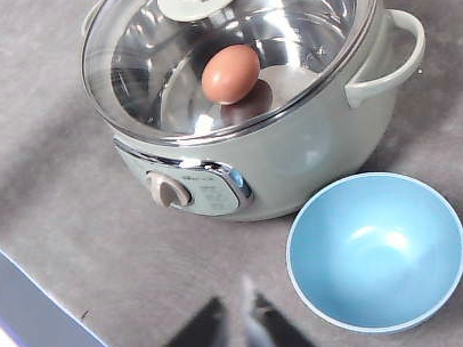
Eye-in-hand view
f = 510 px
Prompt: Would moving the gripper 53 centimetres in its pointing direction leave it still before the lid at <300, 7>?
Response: No

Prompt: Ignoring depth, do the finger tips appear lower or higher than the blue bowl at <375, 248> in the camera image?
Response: Lower

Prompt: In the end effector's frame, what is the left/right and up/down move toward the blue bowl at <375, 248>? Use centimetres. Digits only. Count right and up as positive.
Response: (10.7, -10.3)

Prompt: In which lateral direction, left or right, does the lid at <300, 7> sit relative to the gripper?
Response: right

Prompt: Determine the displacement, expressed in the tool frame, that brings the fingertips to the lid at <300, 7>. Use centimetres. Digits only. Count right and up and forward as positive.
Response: (5.5, 7.1, 37.5)

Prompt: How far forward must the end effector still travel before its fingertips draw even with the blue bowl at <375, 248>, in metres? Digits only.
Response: 0.246

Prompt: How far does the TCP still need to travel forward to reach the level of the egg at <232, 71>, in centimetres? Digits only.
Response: 33.3

